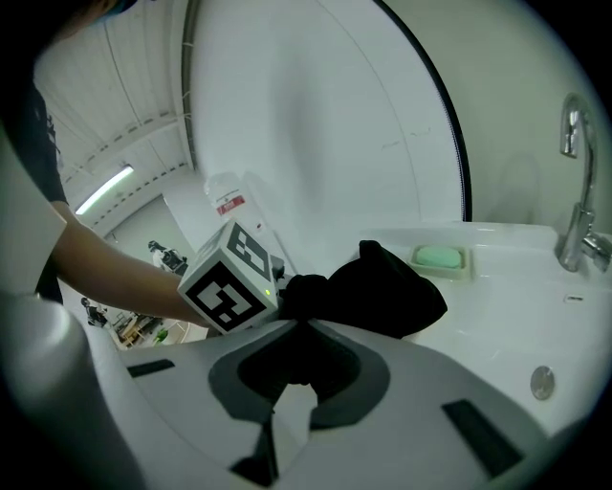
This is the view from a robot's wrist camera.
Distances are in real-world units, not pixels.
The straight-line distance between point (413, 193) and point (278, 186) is 23 in.
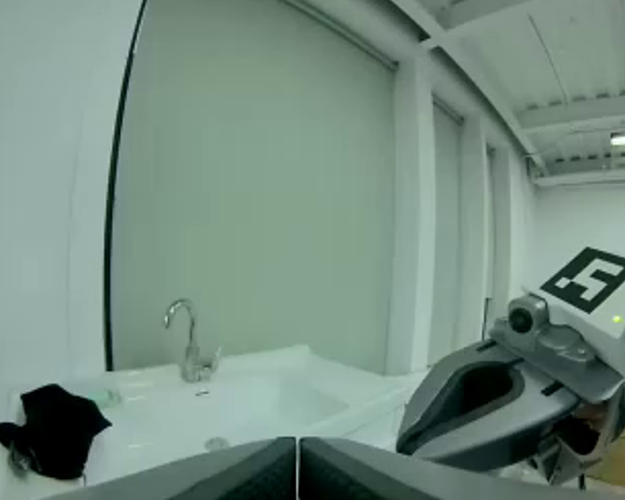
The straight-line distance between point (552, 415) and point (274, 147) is 54 in.
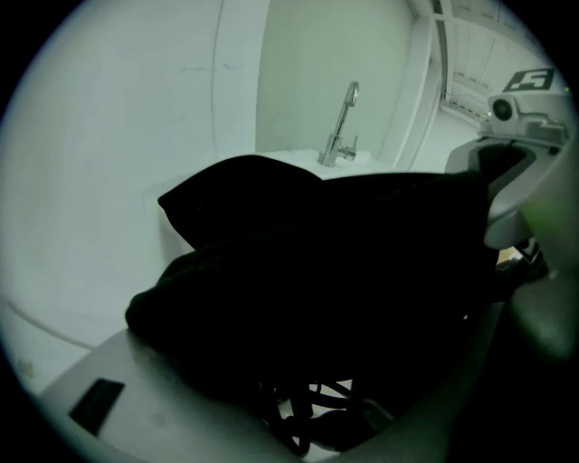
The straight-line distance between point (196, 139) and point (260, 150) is 11 in.
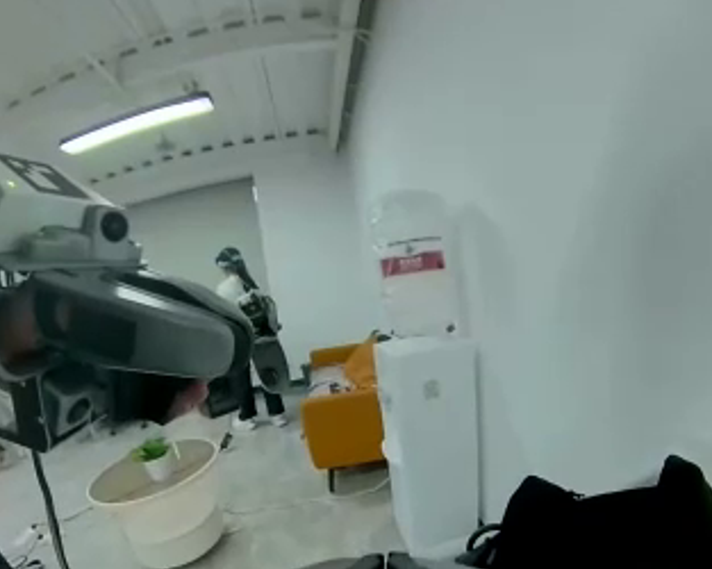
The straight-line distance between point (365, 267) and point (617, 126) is 123 in.
